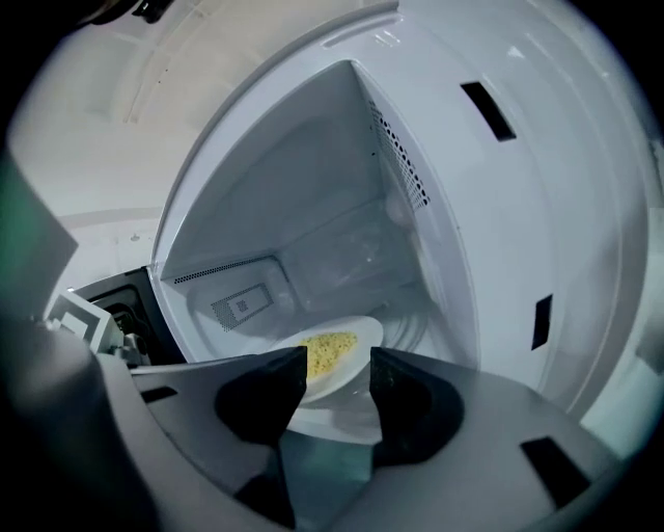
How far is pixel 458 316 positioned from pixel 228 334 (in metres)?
0.31

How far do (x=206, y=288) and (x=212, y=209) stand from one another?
0.18 metres

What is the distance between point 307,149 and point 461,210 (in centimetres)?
9.3

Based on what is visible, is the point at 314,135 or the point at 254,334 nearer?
the point at 314,135

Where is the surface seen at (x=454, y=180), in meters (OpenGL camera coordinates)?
(0.037, 0.027, -0.037)

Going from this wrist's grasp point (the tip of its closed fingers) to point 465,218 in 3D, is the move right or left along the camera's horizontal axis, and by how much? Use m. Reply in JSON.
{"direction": "right", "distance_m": 0.047}

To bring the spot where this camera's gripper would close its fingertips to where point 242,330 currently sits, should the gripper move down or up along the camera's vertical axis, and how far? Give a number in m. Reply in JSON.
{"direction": "down", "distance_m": 0.063}

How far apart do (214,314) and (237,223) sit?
0.572ft

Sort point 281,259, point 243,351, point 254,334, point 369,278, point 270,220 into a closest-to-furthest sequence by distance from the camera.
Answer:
1. point 270,220
2. point 243,351
3. point 254,334
4. point 369,278
5. point 281,259

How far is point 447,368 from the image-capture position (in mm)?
55

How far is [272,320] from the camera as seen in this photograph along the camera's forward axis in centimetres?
31.9

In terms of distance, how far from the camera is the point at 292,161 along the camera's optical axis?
0.09m

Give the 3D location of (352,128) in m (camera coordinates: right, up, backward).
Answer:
(0.011, 0.086, -0.076)

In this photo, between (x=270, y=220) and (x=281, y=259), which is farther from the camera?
(x=281, y=259)

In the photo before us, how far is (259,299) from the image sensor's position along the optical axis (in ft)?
1.07

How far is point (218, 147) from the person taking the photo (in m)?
0.06

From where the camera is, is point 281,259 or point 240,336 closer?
point 240,336

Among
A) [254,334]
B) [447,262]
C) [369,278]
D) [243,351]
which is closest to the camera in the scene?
[447,262]

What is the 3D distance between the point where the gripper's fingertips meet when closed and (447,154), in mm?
121

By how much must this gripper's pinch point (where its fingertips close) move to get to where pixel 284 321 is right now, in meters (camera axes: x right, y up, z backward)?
(-0.106, -0.067, -0.230)

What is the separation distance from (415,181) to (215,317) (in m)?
0.31

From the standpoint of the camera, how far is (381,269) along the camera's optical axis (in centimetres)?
31.4

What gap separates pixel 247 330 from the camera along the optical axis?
26.3cm

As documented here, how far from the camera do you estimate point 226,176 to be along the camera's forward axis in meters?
0.07

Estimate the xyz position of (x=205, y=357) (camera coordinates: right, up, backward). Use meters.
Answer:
(-0.181, -0.126, -0.166)

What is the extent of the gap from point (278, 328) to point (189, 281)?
7.62 inches

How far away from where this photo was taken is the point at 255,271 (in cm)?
32.4
